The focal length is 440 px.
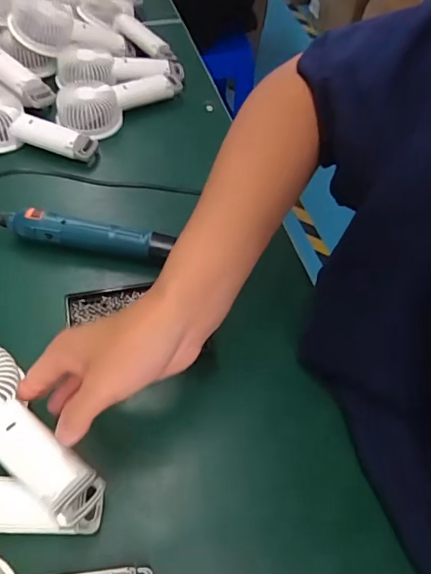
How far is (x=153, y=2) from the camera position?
804mm

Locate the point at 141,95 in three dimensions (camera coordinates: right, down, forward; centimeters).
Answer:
(-10.5, -26.4, 62.5)

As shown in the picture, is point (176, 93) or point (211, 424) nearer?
point (211, 424)

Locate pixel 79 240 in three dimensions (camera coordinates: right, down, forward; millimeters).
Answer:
(-149, -50, 474)

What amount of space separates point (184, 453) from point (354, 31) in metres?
0.37

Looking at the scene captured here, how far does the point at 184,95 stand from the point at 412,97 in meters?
0.46

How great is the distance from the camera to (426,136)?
0.869ft

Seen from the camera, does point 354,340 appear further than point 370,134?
Yes

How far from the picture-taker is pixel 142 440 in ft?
1.32

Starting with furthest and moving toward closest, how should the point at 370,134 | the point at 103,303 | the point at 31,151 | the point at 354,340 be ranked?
the point at 31,151, the point at 103,303, the point at 354,340, the point at 370,134

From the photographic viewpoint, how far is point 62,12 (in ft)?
2.10

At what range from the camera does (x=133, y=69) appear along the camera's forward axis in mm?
650

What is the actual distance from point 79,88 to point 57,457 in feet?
1.57

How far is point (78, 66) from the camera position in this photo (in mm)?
622

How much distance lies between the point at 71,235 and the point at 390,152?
1.054 ft

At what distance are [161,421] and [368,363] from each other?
0.642ft

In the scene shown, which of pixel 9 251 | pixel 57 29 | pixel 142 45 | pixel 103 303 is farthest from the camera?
pixel 142 45

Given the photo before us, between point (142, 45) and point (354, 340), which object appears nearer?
point (354, 340)

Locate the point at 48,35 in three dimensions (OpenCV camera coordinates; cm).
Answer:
(-23.6, -35.1, 62.5)

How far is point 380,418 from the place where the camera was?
0.40 meters

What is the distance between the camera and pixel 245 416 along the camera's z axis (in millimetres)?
430

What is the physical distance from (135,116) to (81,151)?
108 mm

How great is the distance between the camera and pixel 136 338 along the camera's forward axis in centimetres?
27.7
